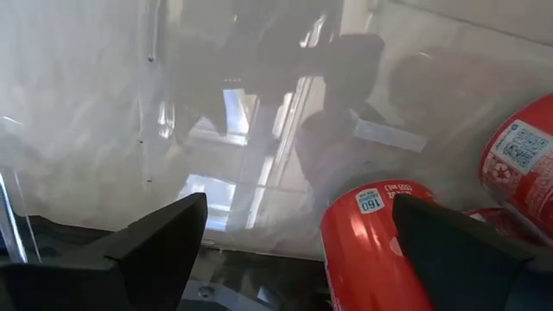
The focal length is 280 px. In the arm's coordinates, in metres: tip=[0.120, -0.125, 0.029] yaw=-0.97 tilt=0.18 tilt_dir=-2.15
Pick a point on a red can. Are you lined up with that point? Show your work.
Red can: at (373, 279)
Going straight down, the gripper lands at: (292, 155)
Error right in the picture ≈ 0.025 m
Error up in the picture ≈ -0.022 m
Picture right, in the arm's axes = (cos(yaw), sin(yaw)) = (cos(-0.97), sin(-0.97)) = (0.565, -0.825)
Picture up, in the arm's axes = (-sin(yaw), cos(yaw)) = (0.825, 0.565)
Move = error right × picture right + error up × picture up = 0.025 × (0.565, -0.825) + (-0.022) × (0.825, 0.565) = (-0.004, -0.033) m
Target = tip + move = (0.120, -0.125) + (-0.004, -0.033) = (0.116, -0.158) m
Distance to move = √((-0.004)² + (-0.033)²) = 0.033 m
Lined up (within 0.02 m)? 0.033 ≥ 0.02, so no
